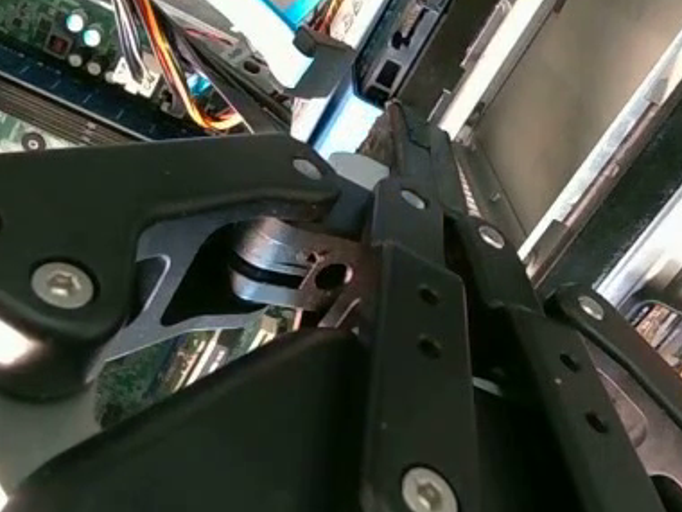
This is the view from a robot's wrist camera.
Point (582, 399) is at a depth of 9 cm.
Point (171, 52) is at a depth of 28 cm.
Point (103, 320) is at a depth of 7 cm.
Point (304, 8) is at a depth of 28 cm.
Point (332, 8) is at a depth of 27 cm.
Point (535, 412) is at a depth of 9 cm.
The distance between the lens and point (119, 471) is 6 cm.
